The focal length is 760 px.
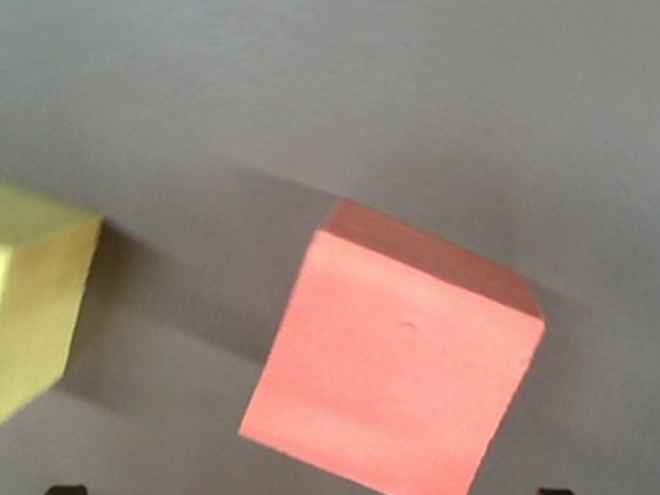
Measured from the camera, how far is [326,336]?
190 millimetres

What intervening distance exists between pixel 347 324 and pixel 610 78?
0.11 meters

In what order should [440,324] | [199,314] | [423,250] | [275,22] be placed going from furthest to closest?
[199,314]
[275,22]
[423,250]
[440,324]

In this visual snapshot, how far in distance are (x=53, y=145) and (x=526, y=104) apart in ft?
0.51

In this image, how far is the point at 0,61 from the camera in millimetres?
248

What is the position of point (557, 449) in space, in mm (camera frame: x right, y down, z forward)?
(77, 69, 253)

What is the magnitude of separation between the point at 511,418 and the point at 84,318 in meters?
0.15

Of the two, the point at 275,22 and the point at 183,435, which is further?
the point at 183,435

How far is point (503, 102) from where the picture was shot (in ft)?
0.76

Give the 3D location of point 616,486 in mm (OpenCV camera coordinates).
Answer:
(98, 82, 254)

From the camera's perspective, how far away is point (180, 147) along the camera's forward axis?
24.7cm

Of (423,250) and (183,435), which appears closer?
(423,250)

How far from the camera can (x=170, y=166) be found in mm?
249

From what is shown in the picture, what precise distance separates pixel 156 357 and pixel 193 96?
0.09 m

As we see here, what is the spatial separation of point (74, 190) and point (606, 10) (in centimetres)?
17.9

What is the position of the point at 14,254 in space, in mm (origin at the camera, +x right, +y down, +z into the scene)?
(-84, 2, 204)

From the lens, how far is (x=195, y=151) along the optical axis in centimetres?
24.7

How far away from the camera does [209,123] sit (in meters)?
0.24

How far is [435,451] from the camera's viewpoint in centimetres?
19.4

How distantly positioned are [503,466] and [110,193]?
0.532 feet

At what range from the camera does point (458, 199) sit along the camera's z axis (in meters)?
0.24

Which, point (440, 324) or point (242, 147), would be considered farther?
point (242, 147)

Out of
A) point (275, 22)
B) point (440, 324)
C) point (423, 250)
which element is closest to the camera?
point (440, 324)
